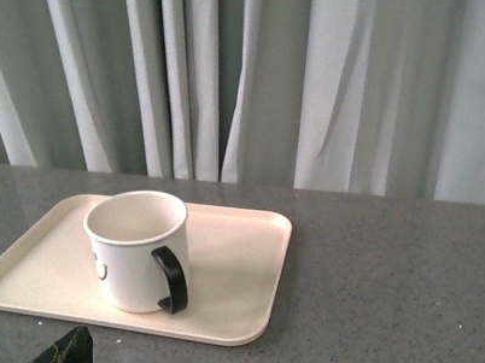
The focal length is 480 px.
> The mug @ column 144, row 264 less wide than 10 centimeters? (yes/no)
Yes
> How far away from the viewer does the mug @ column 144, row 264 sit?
41.4 centimeters
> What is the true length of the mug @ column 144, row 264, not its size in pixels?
11.8 centimeters
